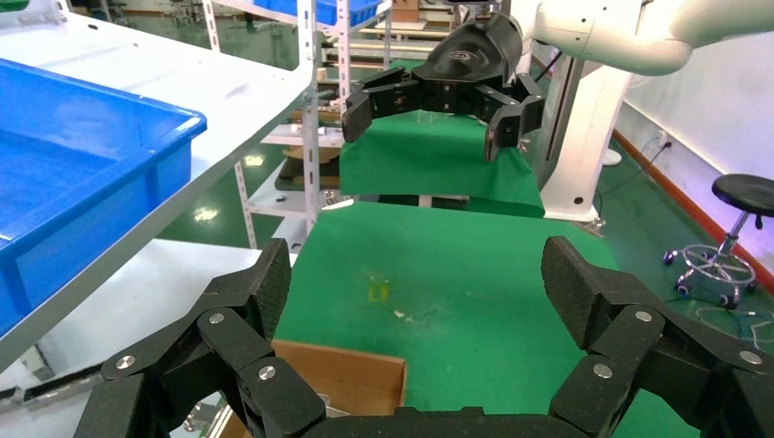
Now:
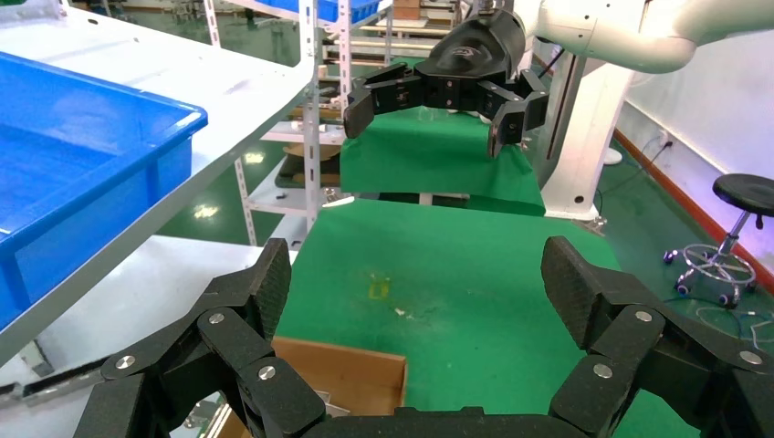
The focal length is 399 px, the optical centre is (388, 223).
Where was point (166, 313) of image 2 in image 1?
[166, 316]
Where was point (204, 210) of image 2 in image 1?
[204, 213]
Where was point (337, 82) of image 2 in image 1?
[336, 85]
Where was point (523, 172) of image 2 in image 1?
[522, 174]
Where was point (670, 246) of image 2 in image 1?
[670, 247]
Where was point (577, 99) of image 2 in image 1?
[575, 101]
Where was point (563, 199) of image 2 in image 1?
[562, 200]
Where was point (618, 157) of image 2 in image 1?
[617, 158]
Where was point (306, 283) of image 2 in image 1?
[305, 285]
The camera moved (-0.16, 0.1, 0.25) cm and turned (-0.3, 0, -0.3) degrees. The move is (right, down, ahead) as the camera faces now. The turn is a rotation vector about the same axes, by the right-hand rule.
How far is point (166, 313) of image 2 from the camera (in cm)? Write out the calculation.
In image 1: (166, 316)
Lens distortion: small
With the camera's turn undone = (166, 316) rotated by (0.3, 0, 0.3) degrees = (166, 313)
Shift in x = 166 - 166 = 0 px, too small to triangulate
Depth by eye ≈ 74.2 cm
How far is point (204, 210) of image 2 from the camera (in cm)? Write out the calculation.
In image 1: (204, 213)
Lens distortion: small
With the camera's turn undone = (204, 213) rotated by (0.3, 0, 0.3) degrees = (204, 210)
Shift in x = 204 - 204 = 0 px, too small to triangulate
Depth by eye ≈ 231.8 cm
